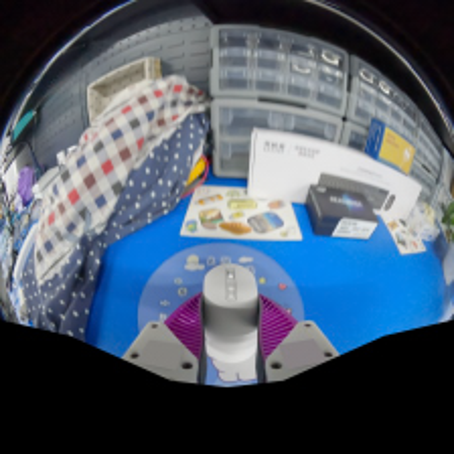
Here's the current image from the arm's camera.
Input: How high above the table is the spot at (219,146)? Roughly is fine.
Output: 9 centimetres
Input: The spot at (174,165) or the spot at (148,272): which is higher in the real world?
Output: The spot at (174,165)
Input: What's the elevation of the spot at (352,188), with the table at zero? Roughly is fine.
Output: 6 centimetres
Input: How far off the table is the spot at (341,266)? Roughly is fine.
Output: 0 centimetres
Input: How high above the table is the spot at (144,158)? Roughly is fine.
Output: 11 centimetres
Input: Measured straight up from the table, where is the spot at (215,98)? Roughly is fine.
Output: 20 centimetres
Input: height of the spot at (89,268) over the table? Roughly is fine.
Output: 2 centimetres
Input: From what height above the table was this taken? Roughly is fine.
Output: 22 centimetres
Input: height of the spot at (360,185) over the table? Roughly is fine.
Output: 7 centimetres
